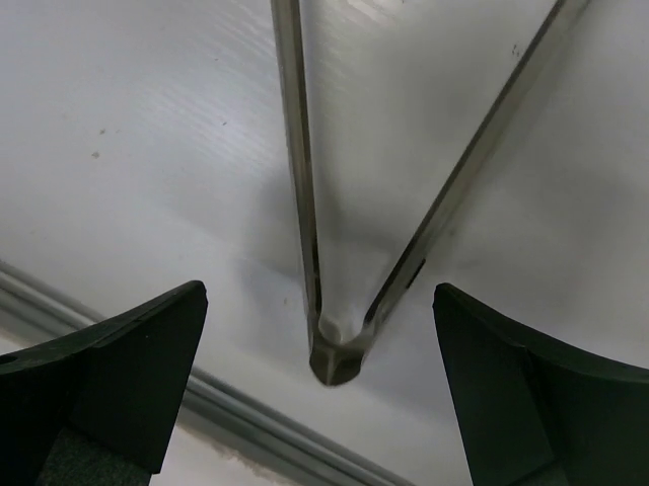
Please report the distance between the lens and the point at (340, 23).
0.121 m.
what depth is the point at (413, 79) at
0.125 m.
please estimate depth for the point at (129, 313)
0.108 m.
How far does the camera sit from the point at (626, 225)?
0.133 m.
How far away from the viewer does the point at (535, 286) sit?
0.150 m.
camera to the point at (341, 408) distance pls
0.201 m.
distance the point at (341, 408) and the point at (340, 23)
0.171 m.
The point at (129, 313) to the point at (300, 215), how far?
0.070 m.
